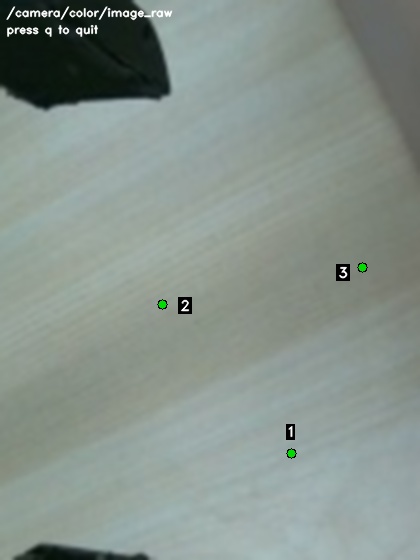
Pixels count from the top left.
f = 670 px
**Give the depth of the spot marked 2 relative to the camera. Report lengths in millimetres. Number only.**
229

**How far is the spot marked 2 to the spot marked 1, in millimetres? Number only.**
66

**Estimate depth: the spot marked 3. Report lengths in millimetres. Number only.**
222

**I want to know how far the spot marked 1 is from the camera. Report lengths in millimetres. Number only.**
229

